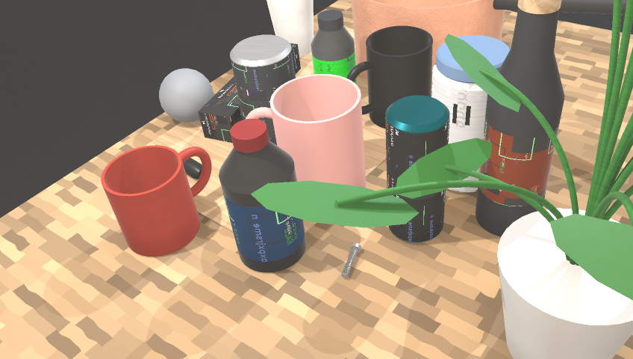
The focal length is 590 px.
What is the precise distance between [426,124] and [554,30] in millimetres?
116

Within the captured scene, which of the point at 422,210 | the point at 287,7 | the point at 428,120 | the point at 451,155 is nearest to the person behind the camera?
the point at 451,155

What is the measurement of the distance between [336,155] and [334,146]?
12 mm

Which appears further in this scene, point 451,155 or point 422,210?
point 422,210

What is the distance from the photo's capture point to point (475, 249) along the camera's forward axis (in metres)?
0.544

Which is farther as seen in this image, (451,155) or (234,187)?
(234,187)

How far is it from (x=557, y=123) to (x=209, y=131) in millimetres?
399

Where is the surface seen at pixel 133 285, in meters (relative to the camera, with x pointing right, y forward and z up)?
(-0.170, 0.551, -0.098)

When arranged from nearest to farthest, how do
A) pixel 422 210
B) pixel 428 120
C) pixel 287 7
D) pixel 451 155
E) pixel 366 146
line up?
pixel 451 155, pixel 428 120, pixel 422 210, pixel 366 146, pixel 287 7

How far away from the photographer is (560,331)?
0.379 m

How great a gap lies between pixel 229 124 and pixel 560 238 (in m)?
0.483

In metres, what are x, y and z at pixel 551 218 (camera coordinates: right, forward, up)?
(0.154, 0.388, -0.026)

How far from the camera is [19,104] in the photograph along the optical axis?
2066mm

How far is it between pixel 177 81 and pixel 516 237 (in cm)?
45.0

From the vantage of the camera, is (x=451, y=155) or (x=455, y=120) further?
(x=455, y=120)

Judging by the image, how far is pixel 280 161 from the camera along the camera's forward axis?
1.619 feet

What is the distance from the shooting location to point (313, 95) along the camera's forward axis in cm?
60.7

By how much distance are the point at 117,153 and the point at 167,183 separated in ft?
0.706

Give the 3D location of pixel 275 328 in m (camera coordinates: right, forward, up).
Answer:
(-0.034, 0.498, -0.125)

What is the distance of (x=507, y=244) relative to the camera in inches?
16.51

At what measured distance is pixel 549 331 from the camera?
0.386 metres

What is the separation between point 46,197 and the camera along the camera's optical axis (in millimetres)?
665

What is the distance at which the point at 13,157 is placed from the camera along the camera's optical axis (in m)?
1.816
